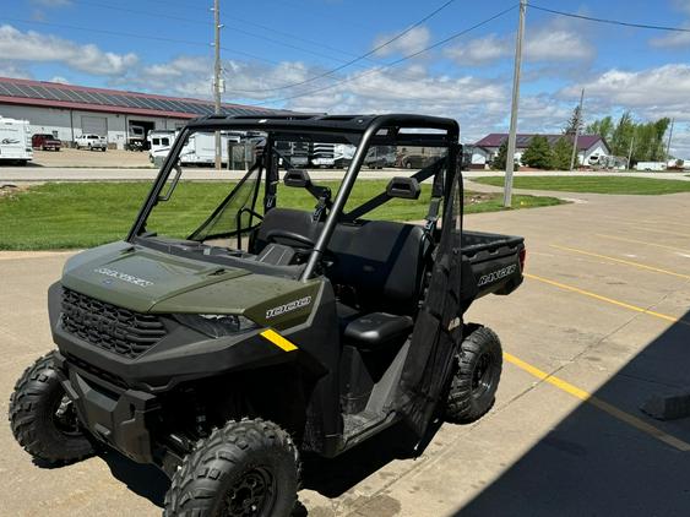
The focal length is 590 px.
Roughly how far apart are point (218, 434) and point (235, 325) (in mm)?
449

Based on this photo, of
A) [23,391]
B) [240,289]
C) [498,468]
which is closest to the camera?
[240,289]

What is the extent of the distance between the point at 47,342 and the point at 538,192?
29369 mm

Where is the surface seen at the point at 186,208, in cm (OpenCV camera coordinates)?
(-107, -34, 398)

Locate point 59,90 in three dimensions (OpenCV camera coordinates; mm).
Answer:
(-29758, -17567, 61014)

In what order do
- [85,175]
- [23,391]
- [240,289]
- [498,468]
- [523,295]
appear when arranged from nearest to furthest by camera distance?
[240,289] → [23,391] → [498,468] → [523,295] → [85,175]

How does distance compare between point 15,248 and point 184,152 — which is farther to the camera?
point 15,248

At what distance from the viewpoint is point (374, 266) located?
363cm

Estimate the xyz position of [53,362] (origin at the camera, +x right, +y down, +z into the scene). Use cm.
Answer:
(-148, 53, 297)

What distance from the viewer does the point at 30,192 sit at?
17.1 meters

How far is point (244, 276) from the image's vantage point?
8.87 ft

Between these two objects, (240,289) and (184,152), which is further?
(184,152)

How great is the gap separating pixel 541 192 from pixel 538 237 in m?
18.5

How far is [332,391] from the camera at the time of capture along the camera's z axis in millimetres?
2787

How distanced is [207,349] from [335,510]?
132 cm

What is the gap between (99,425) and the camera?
2.56 meters

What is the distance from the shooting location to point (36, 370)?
3.09m

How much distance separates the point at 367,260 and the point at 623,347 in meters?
3.78

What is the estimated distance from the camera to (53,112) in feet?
185

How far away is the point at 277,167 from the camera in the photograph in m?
4.42

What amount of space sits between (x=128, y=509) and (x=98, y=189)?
700 inches

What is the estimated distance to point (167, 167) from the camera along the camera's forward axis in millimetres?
3645

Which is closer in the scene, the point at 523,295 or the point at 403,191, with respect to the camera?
the point at 403,191
